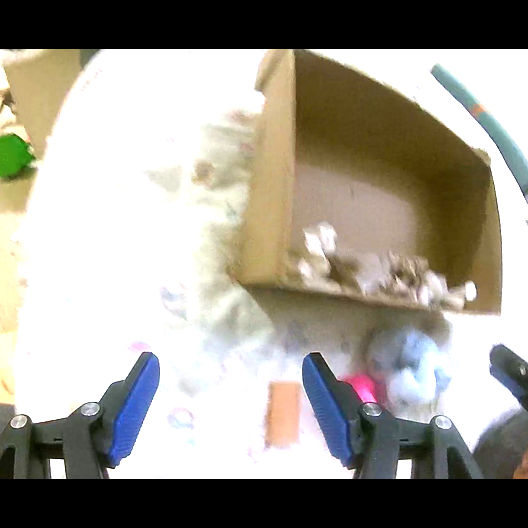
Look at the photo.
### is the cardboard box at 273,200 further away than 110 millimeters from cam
Yes.

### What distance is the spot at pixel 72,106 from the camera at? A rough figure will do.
~240 millimeters.

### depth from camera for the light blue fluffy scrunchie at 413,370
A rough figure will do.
~166 millimeters.

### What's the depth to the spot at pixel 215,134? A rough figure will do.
~271 millimeters.

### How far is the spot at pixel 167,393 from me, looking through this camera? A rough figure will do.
~160 millimeters.

